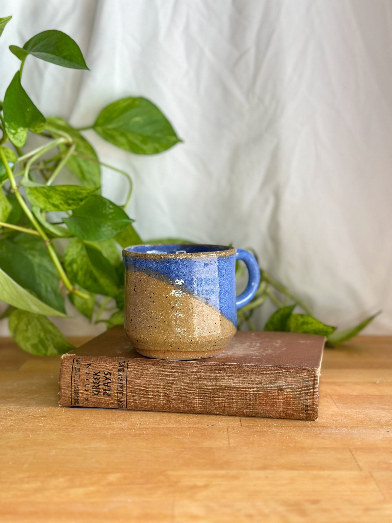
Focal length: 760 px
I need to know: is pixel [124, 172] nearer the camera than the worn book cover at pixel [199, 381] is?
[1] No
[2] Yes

[1]

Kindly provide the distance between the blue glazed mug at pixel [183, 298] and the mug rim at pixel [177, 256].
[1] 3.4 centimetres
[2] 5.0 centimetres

[1]

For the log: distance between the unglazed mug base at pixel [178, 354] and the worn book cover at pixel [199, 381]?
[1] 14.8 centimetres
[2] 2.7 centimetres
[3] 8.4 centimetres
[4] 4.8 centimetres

[2]

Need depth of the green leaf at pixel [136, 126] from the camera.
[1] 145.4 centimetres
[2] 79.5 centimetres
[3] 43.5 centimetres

[2]

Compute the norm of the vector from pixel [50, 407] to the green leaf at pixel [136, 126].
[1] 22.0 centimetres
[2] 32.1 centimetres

[2]

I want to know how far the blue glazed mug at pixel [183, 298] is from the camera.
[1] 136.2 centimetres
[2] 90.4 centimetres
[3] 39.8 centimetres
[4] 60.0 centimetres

[4]

